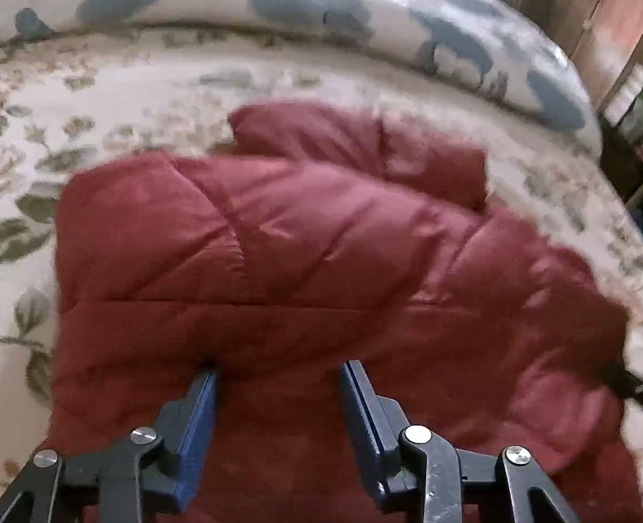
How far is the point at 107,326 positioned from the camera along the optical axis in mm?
97

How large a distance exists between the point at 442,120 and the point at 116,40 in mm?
537

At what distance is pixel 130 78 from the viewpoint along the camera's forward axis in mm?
336

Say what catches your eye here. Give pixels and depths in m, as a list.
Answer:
- dark red quilted puffer jacket (304, 257): 0.114 m

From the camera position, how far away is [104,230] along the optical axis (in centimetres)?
10.3

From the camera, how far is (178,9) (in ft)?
1.50

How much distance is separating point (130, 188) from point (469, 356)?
149mm

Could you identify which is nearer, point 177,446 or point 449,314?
point 177,446

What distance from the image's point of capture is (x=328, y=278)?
4.56 inches

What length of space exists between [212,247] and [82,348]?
59 millimetres

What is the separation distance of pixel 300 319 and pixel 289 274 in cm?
1.5

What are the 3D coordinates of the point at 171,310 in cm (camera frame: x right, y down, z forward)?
(-4.6, 1.5, 10.0)

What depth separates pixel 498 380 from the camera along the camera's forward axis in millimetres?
132

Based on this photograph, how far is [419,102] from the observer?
0.48m

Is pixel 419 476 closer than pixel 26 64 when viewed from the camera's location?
Yes

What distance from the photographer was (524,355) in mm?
138

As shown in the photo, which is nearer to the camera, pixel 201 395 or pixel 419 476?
pixel 419 476

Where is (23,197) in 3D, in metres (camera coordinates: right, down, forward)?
(-0.235, -0.056, 0.197)
